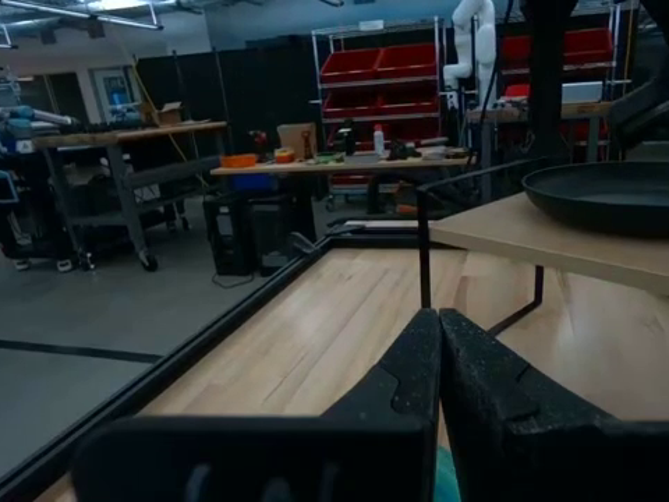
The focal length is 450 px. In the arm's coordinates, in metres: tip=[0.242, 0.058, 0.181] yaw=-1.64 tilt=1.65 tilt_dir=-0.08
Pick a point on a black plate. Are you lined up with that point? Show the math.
Black plate: pixel (587, 187)
Going straight down, the gripper lands: below the picture
Offset right in the picture ≈ 0.164 m
Offset up in the picture ≈ 0.328 m
Picture right, in the arm's axes = (cos(yaw), sin(yaw)) = (cos(-1.64), sin(-1.64)) = (-0.069, -0.998)
Picture up, in the arm's axes = (-sin(yaw), cos(yaw)) = (0.998, -0.069)
Move = offset right × picture right + offset up × picture up = 0.164 × (-0.069, -0.998) + 0.328 × (0.998, -0.069) = (0.316, -0.186) m
Target = tip + move = (0.242, 0.058) + (0.316, -0.186) = (0.558, -0.128) m
Length of the move = √(0.316² + (-0.186)²) = 0.367 m
Lined up (within 0.02 m)? 0.367 ≥ 0.02, so no
